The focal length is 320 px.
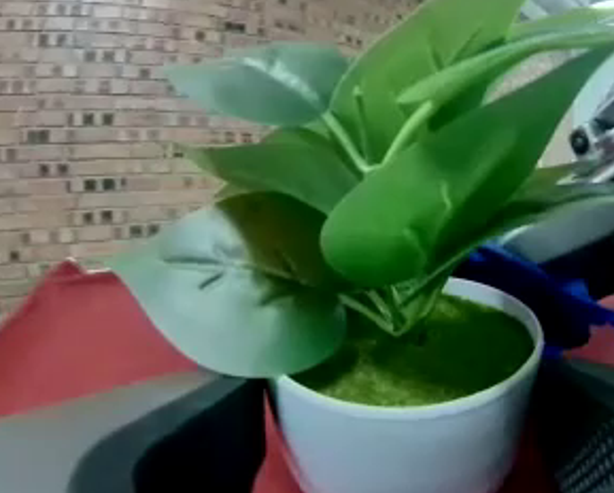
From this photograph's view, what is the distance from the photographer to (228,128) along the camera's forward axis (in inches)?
64.94

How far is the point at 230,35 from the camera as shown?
155.7 cm

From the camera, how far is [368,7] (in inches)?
72.20

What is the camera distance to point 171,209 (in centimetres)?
161.3

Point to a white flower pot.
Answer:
(406, 440)

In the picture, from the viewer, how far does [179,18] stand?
1442 mm

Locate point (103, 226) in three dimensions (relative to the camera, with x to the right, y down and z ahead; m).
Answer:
(-0.964, -0.073, 1.508)

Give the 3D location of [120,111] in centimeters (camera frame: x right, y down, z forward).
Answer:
(-90.8, -59.5, 143.9)

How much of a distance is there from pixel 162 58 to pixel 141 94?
0.206m

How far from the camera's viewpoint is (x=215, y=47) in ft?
5.064

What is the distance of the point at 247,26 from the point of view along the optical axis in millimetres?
1579

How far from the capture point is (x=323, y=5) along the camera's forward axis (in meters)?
1.713
